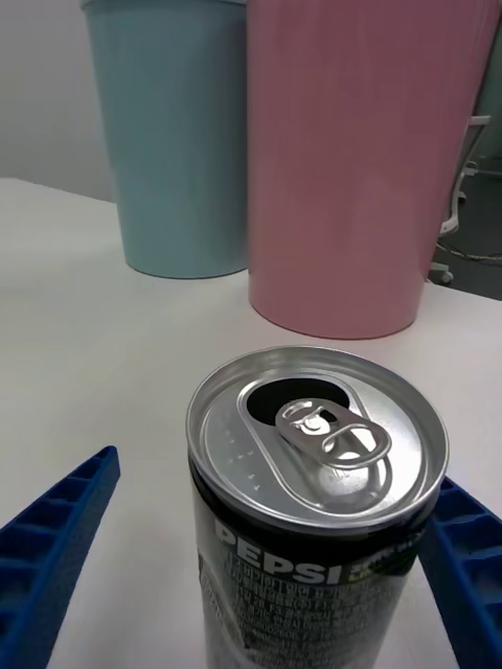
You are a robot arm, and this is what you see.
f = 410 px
Estimate how far from the lens the surface at <401, 275> is.
A) 11 inches
B) 17 inches
C) 26 inches
A
Estimate how far from the lens the surface at <24, 484> is.
A) 4 inches
B) 8 inches
B
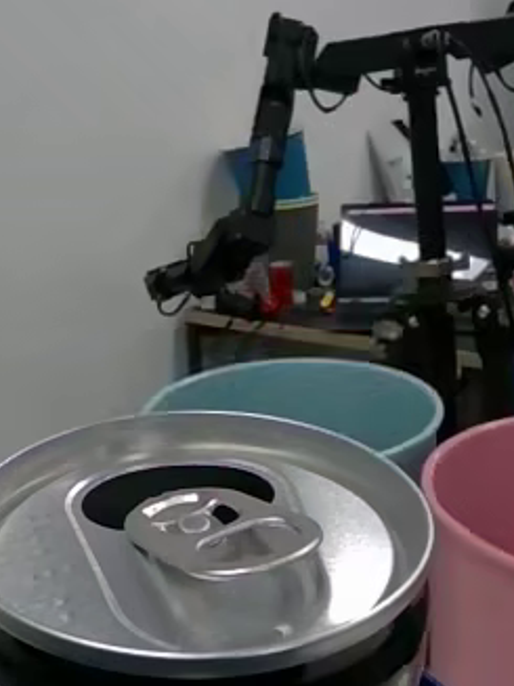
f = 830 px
Estimate how far from the lens the surface at <489, 13> is.
A) 80 inches
B) 124 inches
B
Estimate how far from the lens the surface at <57, 133> is.
A) 68 inches
B) 143 inches
C) 32 inches
A
